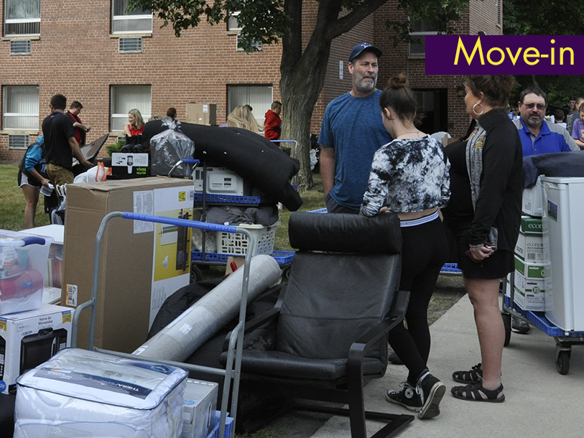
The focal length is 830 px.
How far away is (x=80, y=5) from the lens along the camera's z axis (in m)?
26.7

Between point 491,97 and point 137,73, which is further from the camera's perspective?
point 137,73

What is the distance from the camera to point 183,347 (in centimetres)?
453

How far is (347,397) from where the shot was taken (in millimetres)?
3951

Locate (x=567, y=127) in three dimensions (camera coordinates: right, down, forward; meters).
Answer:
(5.08, -1.69, 15.21)

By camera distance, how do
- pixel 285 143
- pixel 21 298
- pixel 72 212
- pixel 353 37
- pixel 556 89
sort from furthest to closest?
pixel 556 89 > pixel 353 37 > pixel 285 143 > pixel 72 212 > pixel 21 298

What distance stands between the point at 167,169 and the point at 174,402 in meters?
4.03

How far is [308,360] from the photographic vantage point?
401 cm

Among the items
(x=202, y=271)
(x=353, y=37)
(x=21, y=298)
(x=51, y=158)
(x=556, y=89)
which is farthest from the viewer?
(x=556, y=89)

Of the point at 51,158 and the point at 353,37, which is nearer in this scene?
the point at 51,158

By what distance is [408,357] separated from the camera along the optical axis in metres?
4.57

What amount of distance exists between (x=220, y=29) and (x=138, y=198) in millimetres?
20787

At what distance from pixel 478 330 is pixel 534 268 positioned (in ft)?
3.78

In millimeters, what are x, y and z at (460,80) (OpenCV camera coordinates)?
(5772, -4772, 28378)

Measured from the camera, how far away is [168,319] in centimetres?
496

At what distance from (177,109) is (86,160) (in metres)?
16.3

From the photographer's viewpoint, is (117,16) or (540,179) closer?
(540,179)

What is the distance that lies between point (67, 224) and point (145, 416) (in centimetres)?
234

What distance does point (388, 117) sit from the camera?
457cm

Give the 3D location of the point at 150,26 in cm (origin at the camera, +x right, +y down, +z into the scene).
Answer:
(-448, -609, 2619)

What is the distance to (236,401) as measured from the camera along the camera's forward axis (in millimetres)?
3812

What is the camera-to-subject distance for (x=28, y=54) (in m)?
27.5

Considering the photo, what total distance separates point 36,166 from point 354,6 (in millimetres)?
10435
